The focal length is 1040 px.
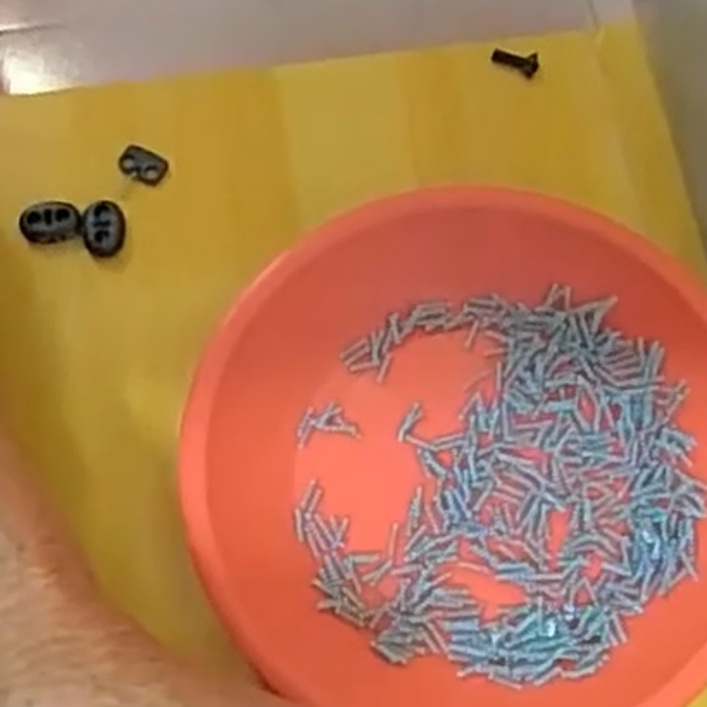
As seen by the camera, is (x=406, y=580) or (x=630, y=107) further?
(x=630, y=107)

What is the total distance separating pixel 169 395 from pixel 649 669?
191 mm

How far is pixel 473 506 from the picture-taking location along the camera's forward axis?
0.354 metres

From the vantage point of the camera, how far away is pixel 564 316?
37.7 centimetres

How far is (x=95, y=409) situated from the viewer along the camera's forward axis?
0.376 m

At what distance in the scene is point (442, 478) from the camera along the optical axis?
14.08 inches

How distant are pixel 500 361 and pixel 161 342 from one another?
12.3 centimetres

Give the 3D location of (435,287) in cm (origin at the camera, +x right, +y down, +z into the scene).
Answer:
(3.0, -2.4, 37.9)

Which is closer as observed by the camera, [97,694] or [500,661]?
[97,694]

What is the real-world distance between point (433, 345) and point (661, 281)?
0.084 meters

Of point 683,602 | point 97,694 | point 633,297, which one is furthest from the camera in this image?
point 633,297

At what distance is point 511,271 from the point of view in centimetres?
37.8

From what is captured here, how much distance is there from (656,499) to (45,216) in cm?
24.3

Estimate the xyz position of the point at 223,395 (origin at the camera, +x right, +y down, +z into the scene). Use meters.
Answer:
(-0.042, 0.014, 0.339)

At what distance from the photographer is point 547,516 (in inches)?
13.95

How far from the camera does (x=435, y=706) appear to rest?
0.320m

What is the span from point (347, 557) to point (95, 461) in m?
0.099

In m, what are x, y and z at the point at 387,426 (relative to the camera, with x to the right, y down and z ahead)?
(0.012, 0.026, 0.367)

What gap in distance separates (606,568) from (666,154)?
19.0 cm

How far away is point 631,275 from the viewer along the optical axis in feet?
1.218

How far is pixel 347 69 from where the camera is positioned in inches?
16.65

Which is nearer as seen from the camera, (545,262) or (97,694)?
(97,694)

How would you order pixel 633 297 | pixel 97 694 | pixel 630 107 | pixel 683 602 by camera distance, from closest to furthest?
pixel 97 694 → pixel 683 602 → pixel 633 297 → pixel 630 107
